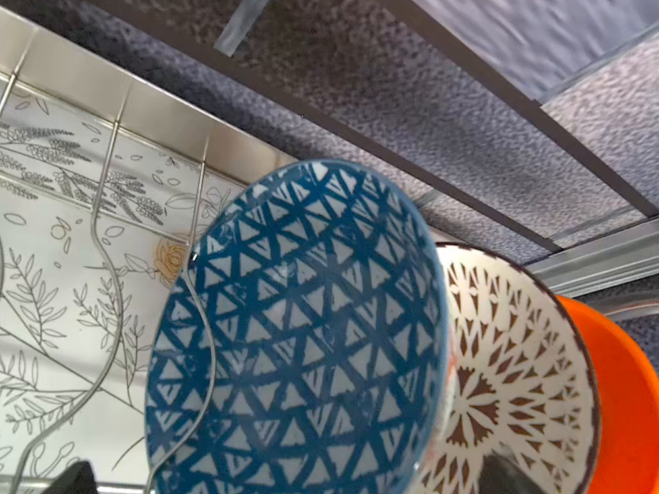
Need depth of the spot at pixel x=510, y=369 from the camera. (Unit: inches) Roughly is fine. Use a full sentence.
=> The spot at pixel x=510, y=369 appears at a camera distance of 8 in.
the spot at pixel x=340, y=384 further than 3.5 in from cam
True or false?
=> true
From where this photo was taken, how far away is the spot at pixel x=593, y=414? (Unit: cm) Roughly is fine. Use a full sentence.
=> The camera sees the spot at pixel x=593, y=414 at a depth of 15 cm.
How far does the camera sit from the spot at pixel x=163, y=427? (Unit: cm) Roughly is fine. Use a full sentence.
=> From the lens, the spot at pixel x=163, y=427 is about 15 cm away.
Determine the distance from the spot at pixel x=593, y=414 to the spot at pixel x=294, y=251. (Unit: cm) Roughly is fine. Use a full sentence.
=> A straight line from the spot at pixel x=593, y=414 to the spot at pixel x=294, y=251 would be 11 cm long.
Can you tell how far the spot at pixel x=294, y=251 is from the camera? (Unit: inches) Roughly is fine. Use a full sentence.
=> Relative to the camera, the spot at pixel x=294, y=251 sits at a depth of 7 in.
